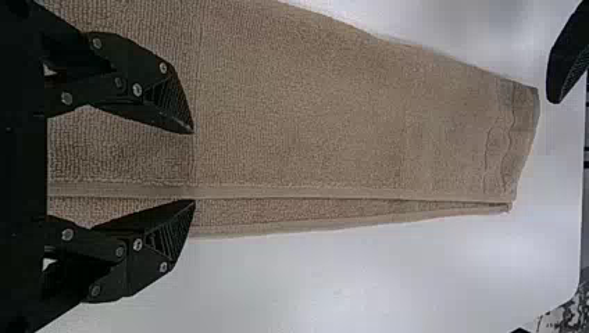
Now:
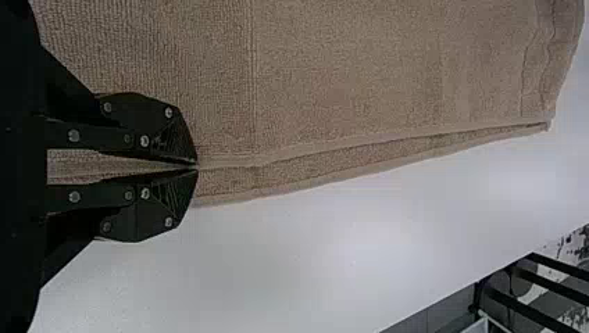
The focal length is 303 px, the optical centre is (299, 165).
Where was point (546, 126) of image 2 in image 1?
[507, 208]
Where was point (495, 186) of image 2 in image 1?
[460, 264]
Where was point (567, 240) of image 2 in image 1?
[546, 312]
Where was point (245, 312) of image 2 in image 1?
out of view
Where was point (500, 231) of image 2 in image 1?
[467, 311]
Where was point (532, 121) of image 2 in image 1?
[494, 200]
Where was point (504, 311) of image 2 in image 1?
out of view
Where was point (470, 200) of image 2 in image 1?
[434, 278]
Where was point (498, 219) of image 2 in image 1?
[464, 299]
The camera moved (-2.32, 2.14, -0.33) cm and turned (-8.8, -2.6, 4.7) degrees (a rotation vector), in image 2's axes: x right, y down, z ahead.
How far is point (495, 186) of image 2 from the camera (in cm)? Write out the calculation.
Same point in image 1: (460, 264)
Lens distortion: small
With the camera's turn undone = (460, 264) rotated by (8.8, 2.6, -4.7) degrees = (478, 203)
Disparity in x = 478 - 495 = -17 px
Pixels from centre = 478 - 299 = 179 px
Depth = (focal length × move right - pixels from centre × move ahead) / disparity = (303 × (-2.32) - 179 × (-0.33)) / (-17) = (-702.96 - (-59.07)) / (-17) = -643.89 / (-17) = 37.9 cm
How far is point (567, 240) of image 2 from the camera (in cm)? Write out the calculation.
Same point in image 1: (546, 312)
Lens distortion: small
With the camera's turn undone = (546, 312) rotated by (8.8, 2.6, -4.7) degrees = (564, 242)
Disparity in x = 564 - 567 = -3 px, too small to triangulate
Depth by eye ≈ 220.0 cm
